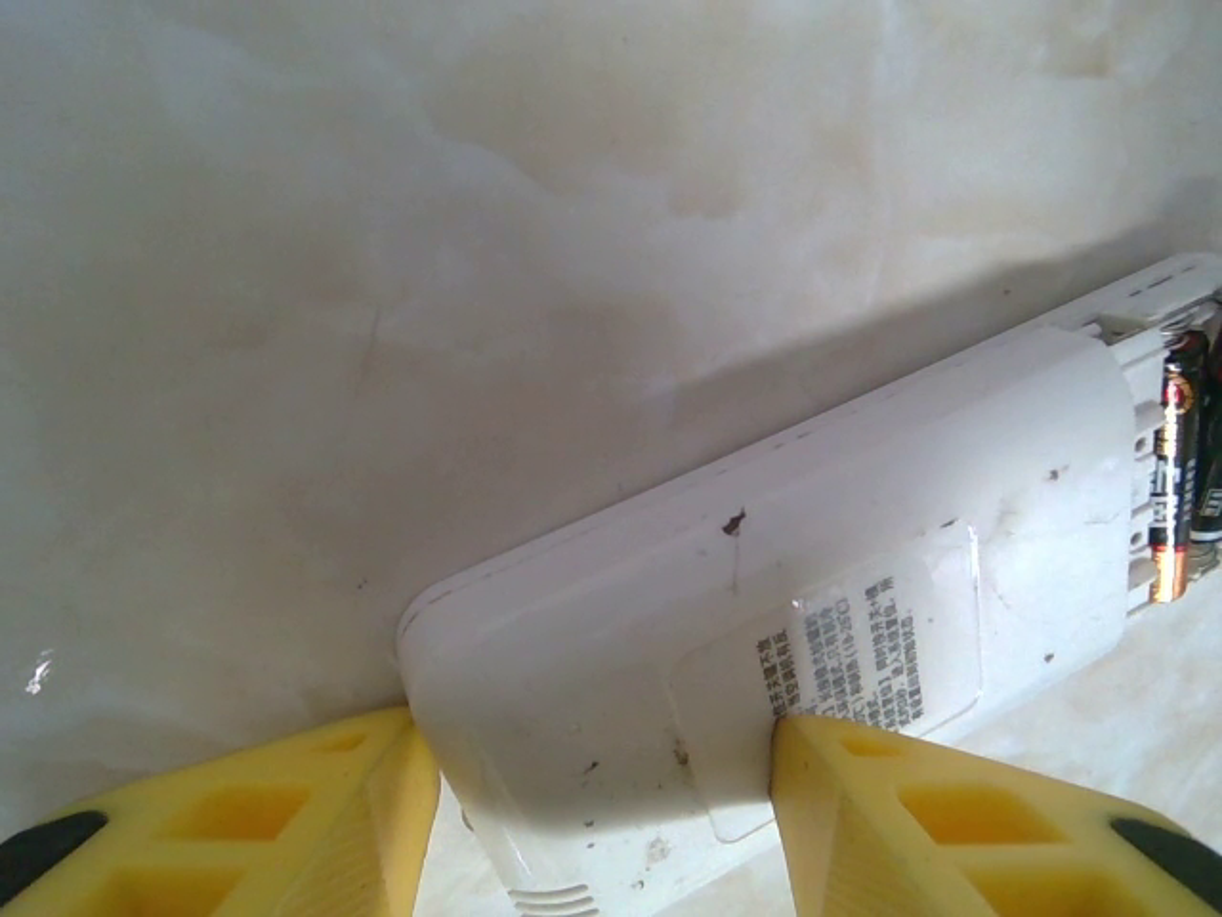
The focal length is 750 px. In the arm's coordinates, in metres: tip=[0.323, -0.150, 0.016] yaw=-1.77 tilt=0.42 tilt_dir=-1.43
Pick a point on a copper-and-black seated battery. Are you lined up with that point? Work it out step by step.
Copper-and-black seated battery: pixel (1171, 488)
Going straight down, the gripper lands at: (604, 739)
Error right in the image ≈ 0.080 m
Error up in the image ≈ 0.026 m
Image right, in the arm's axes = (cos(yaw), sin(yaw)) = (cos(-1.77), sin(-1.77)) = (-0.198, -0.980)
Image up, in the arm's axes = (-sin(yaw), cos(yaw)) = (0.980, -0.198)
Move = error right × image right + error up × image up = 0.080 × (-0.198, -0.980) + 0.026 × (0.980, -0.198) = (0.010, -0.084) m
Goal = tip + move = (0.323, -0.150) + (0.010, -0.084) = (0.333, -0.234) m
Distance to move = √(0.010² + (-0.084)²) = 0.085 m
Lined up (within 0.02 m)? 0.085 ≥ 0.02, so no
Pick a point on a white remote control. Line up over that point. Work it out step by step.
White remote control: pixel (800, 610)
Going straight down, the gripper lands at: (604, 739)
Error right in the image ≈ 0.019 m
Error up in the image ≈ 0.020 m
Image right, in the arm's axes = (cos(yaw), sin(yaw)) = (cos(-1.77), sin(-1.77)) = (-0.198, -0.980)
Image up, in the arm's axes = (-sin(yaw), cos(yaw)) = (0.980, -0.198)
Move = error right × image right + error up × image up = 0.019 × (-0.198, -0.980) + 0.020 × (0.980, -0.198) = (0.016, -0.023) m
Goal = tip + move = (0.323, -0.150) + (0.016, -0.023) = (0.339, -0.173) m
Distance to move = √(0.016² + (-0.023)²) = 0.028 m
Already lined up (within 0.02 m)? 0.028 ≥ 0.02, so no
